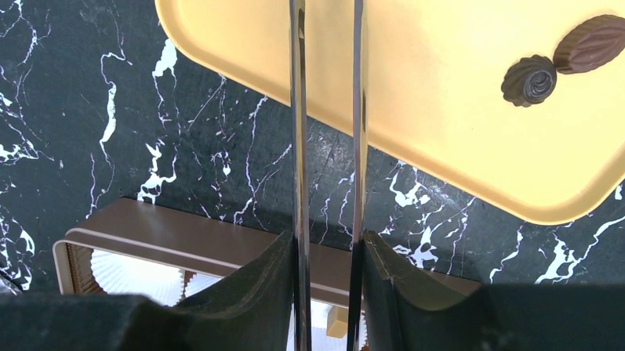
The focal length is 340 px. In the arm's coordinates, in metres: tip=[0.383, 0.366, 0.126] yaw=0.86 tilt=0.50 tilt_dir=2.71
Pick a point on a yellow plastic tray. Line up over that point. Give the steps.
Yellow plastic tray: at (541, 158)
Spot straight below the gripper: (349, 163)
Error right in the image ≈ 0.128 m
Error up in the image ≈ 0.011 m
Image right, in the arm's axes = (cos(yaw), sin(yaw)) = (cos(0.86), sin(0.86)) = (0.652, 0.758)
Image up, in the arm's axes = (-sin(yaw), cos(yaw)) = (-0.758, 0.652)
Move = error right × image right + error up × image up = 0.128 × (0.652, 0.758) + 0.011 × (-0.758, 0.652) = (0.075, 0.104) m
Goal = tip + move = (0.383, 0.366) + (0.075, 0.104) = (0.458, 0.470) m
Length of the move = √(0.075² + 0.104²) = 0.128 m
Lined up before moving (within 0.02 m)? 0.128 ≥ 0.02, so no
